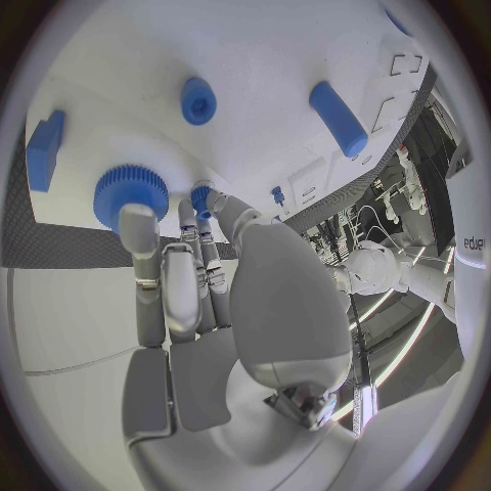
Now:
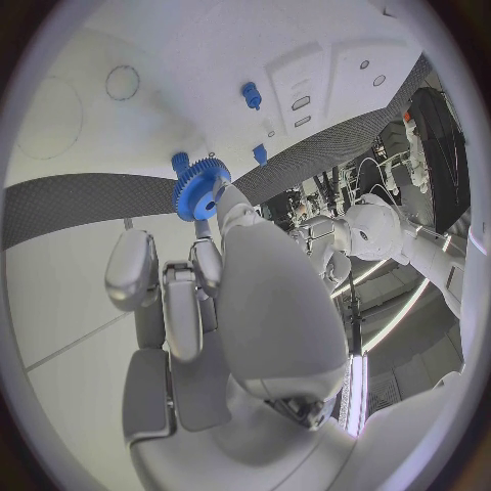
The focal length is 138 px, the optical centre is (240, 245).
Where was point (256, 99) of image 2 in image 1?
[280, 199]
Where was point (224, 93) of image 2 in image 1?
[261, 196]
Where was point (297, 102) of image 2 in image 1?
[306, 192]
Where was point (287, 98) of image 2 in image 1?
[300, 192]
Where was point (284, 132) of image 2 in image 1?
[296, 209]
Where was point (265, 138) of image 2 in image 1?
[282, 215]
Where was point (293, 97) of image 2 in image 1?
[303, 190]
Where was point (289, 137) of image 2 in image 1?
[299, 209]
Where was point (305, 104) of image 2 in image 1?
[311, 191]
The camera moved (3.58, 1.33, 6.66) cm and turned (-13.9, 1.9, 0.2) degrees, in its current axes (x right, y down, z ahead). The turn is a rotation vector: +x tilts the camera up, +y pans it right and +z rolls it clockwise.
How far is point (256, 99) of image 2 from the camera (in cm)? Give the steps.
Same point in image 1: (280, 199)
Lens distortion: too large to triangulate
Depth ≈ 9.4 cm
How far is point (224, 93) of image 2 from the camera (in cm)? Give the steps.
Same point in image 1: (261, 196)
Lens distortion: too large to triangulate
Depth ≈ 9.1 cm
